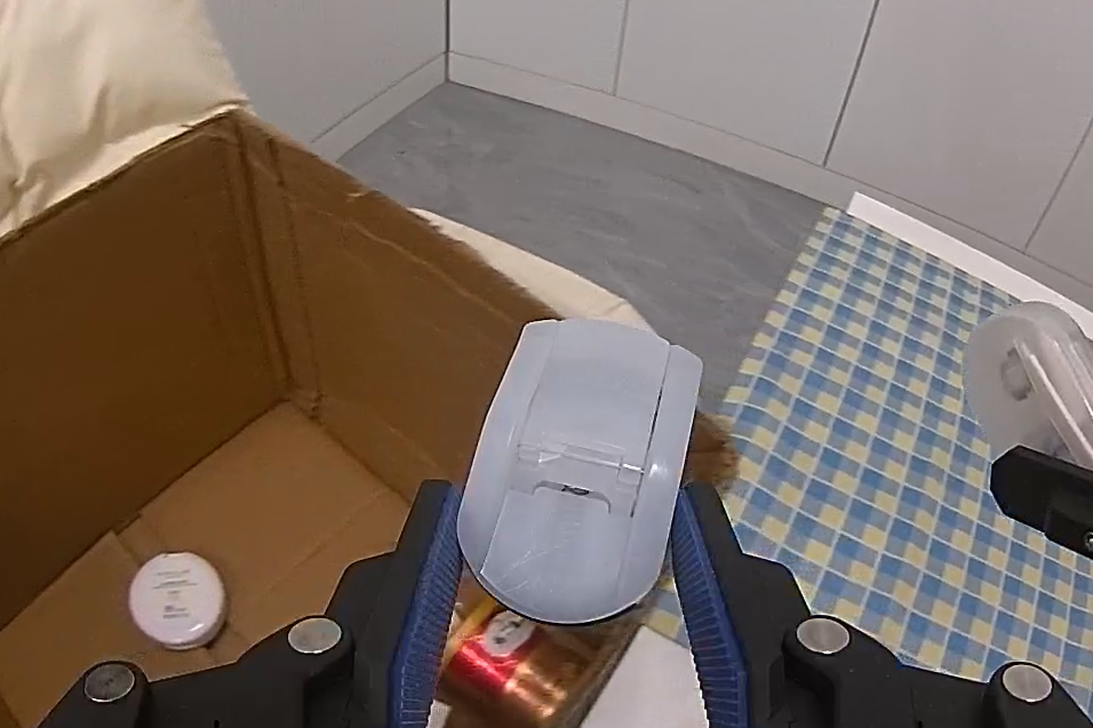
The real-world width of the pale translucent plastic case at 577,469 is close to 3.6 centimeters.
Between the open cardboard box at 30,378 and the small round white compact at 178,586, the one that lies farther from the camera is the small round white compact.
